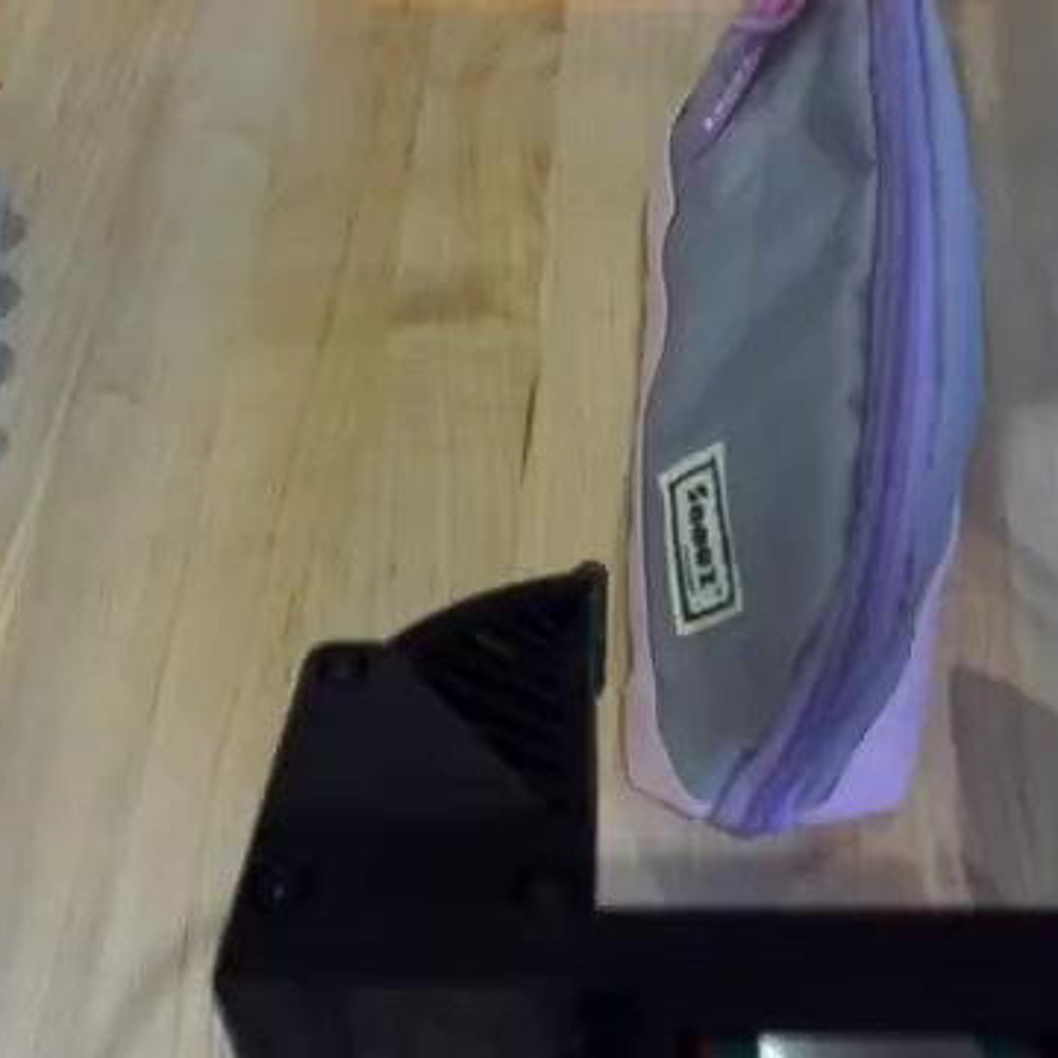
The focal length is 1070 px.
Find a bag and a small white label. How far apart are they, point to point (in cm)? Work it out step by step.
Bag: at (815, 289), depth ≈ 23.0 cm
Small white label: at (697, 539), depth ≈ 24.8 cm
Offset across the image ≈ 5.9 cm
Depth offset = 24.8 - 23.0 = 1.8 cm
Distance = sqrt(offset across the image^2 + depth offset^2) = sqrt(5.9^2 + 1.8^2) = 6.2 cm
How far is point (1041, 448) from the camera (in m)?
0.310
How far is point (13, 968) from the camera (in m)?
0.260
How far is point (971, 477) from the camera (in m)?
0.307
